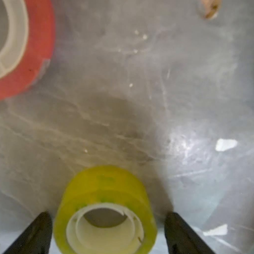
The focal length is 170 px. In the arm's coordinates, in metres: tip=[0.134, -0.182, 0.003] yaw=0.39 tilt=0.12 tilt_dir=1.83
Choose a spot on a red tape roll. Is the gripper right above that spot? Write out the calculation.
Red tape roll: pixel (41, 35)
Spot straight below the gripper: (105, 221)
Gap right in the image ≈ -0.023 m
Gap up in the image ≈ 0.089 m
Image right, in the arm's axes = (cos(yaw), sin(yaw)) = (cos(0.39), sin(0.39)) = (0.925, 0.380)
Image up, in the arm's axes = (-sin(yaw), cos(yaw)) = (-0.380, 0.925)
Move = gap right · image right + gap up · image up = -0.023 · (0.925, 0.380) + 0.089 · (-0.380, 0.925) = (-0.055, 0.074) m
Target = tip + move = (0.134, -0.182) + (-0.055, 0.074) = (0.079, -0.108) m
Length of the move = √((-0.055)² + 0.074²) = 0.092 m
Lined up (within 0.02 m)? 0.092 ≥ 0.02, so no
